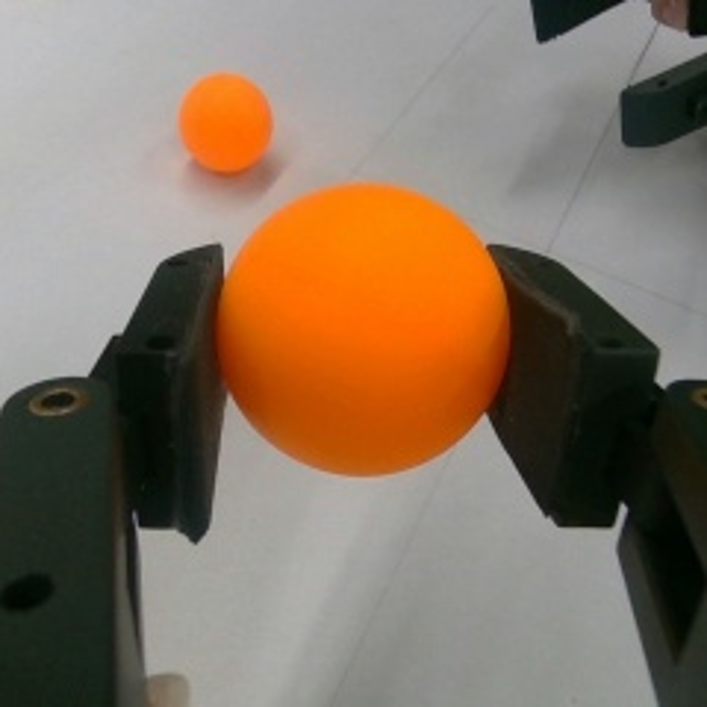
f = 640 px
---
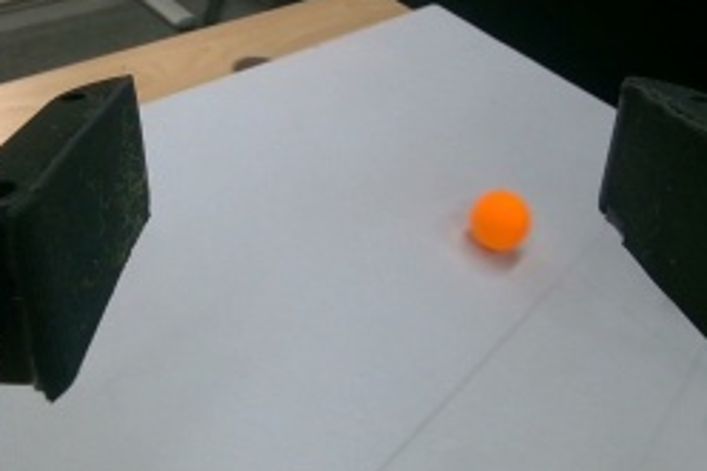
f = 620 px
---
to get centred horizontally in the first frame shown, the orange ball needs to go right.
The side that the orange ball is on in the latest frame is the right.
